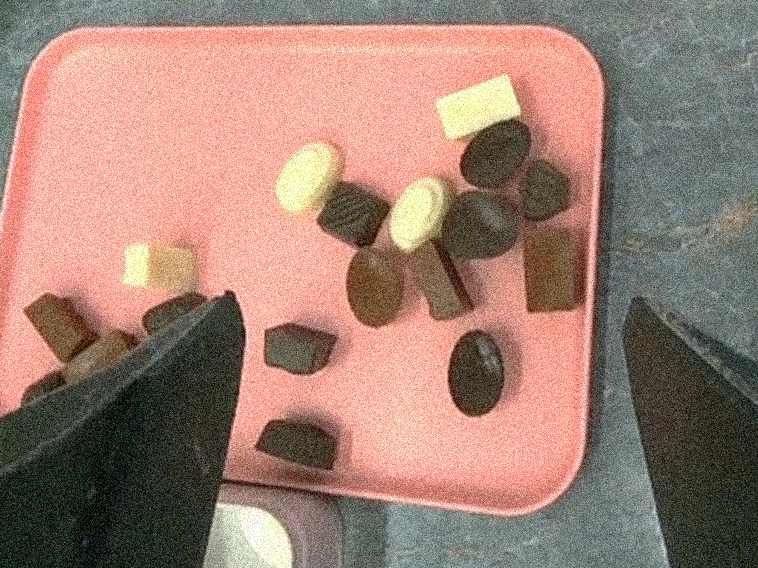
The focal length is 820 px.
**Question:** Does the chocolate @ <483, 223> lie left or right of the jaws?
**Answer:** I'd say right.

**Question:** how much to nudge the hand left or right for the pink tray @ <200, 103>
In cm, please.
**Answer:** Maybe 12.3 cm to the left.

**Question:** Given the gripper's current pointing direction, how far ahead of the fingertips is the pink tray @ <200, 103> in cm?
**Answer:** Roughly 23.5 cm.

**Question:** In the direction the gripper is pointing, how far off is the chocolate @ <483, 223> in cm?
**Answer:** Around 14.7 cm to go.

